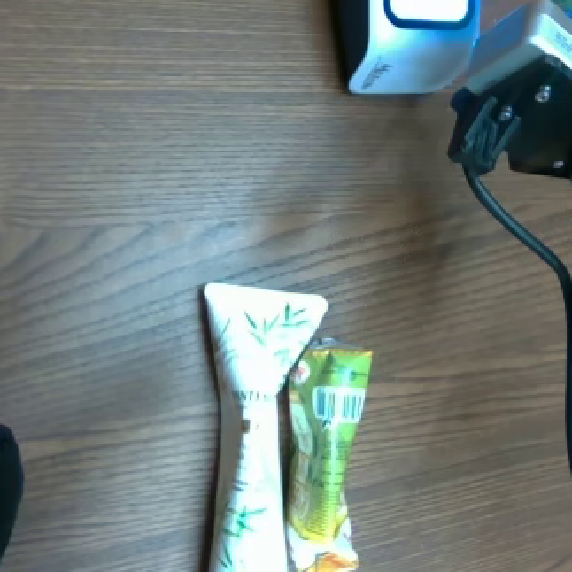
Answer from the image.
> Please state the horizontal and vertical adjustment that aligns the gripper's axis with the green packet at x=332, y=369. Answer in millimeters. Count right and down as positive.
(+11, +134)
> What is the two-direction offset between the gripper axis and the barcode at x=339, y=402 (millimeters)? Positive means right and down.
(+15, +148)
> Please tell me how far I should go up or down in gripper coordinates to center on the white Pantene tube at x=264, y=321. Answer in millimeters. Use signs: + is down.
+121
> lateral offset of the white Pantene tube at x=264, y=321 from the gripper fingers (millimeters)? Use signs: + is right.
-30
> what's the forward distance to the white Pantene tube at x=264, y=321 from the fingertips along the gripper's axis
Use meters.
0.231
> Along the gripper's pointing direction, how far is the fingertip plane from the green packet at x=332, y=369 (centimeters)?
20.0
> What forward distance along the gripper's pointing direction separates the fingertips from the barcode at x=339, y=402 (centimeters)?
18.8
